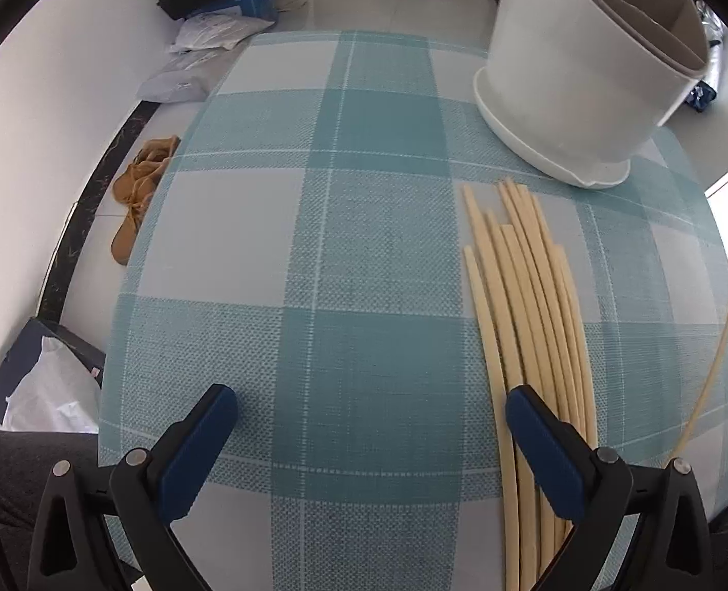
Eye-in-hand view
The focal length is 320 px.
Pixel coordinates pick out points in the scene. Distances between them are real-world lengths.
The estimated distance from the spot at pixel (548, 519) to the spot at pixel (149, 172) is 80.9 cm.
The spot at pixel (149, 172) appears at a camera distance of 54.9 cm.
When the spot at pixel (164, 107) and the spot at pixel (549, 247) are compared by camera distance, the farther is the spot at pixel (164, 107).
Along the camera's viewing axis, the spot at pixel (219, 286) is 12.3 cm out.
Judging by eye, the spot at pixel (237, 252) is 12.8 cm from the camera.
The direct distance between the spot at pixel (219, 286) and the spot at pixel (156, 331) works out to 3.6 cm.
The spot at pixel (156, 331) sits 11.5 cm from the camera.
